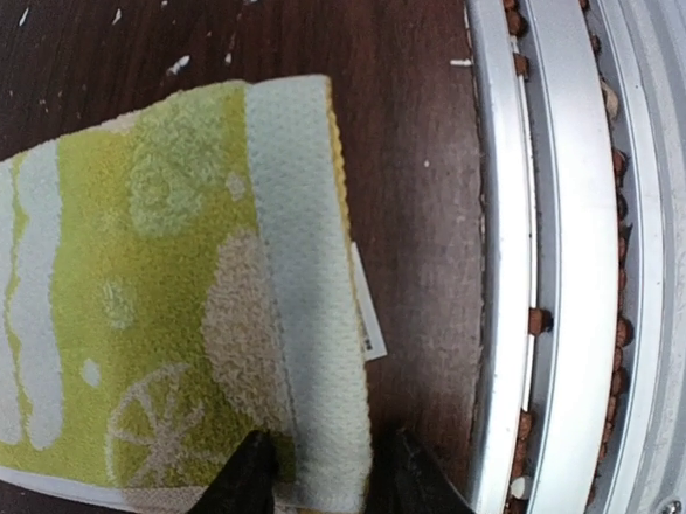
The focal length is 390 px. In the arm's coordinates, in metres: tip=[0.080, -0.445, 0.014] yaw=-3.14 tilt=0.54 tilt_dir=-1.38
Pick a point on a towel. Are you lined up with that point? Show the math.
Towel: at (149, 291)
Spot straight below the gripper: (330, 448)
Offset right in the image: about -0.048 m
Offset up in the image: about 0.041 m
Image right, in the arm's axes = (cos(yaw), sin(yaw)) = (cos(-3.14), sin(-3.14)) = (-1.000, -0.002)
Image up, in the arm's axes = (-sin(yaw), cos(yaw)) = (0.002, -1.000)
Move = offset right * image right + offset up * image up = -0.048 * (-1.000, -0.002) + 0.041 * (0.002, -1.000) = (0.048, -0.041) m
New position = tip + move = (0.080, -0.445) + (0.048, -0.041) = (0.128, -0.486) m
Distance to move = sqrt(0.048^2 + (-0.041)^2) = 0.063 m
Lined up (within 0.02 m)? 0.063 >= 0.02, so no
